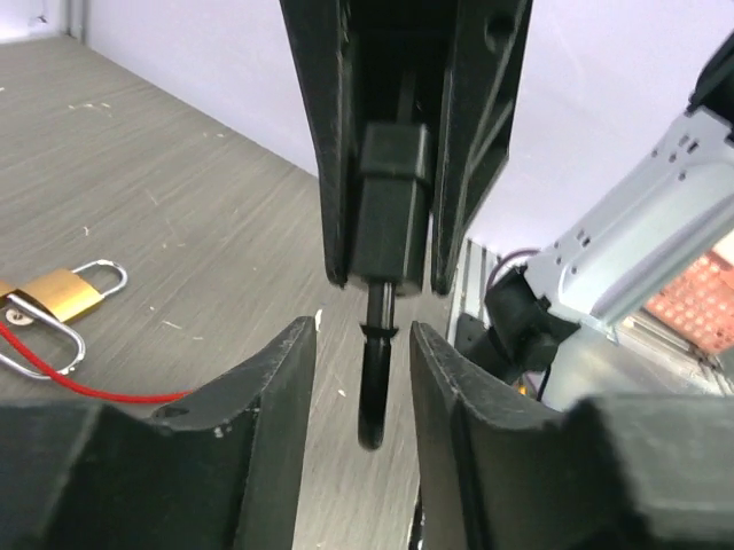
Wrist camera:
Input: What is the direct line distance between the surface at column 610, row 260 and the surface at column 576, row 72?
A: 54.8cm B: 34.3cm C: 87.6cm D: 139.8cm
Output: B
Input: Is the surface at column 180, row 165 located more distant from the camera compared to the surface at column 610, row 260?
A: Yes B: No
Output: A
Input: Depth estimate for the surface at column 576, row 72, please.
A: 104.0cm B: 60.1cm
Output: B
Input: What depth does the camera see the surface at column 696, row 42 at?
A: 26.0cm B: 55.1cm
Output: B
Input: Depth to the surface at column 293, row 400, please.
A: 21.7cm B: 10.3cm
Output: B
Input: What depth would a depth sensor at the camera report for the surface at column 623, row 260?
A: 38.9cm B: 20.7cm
Output: A
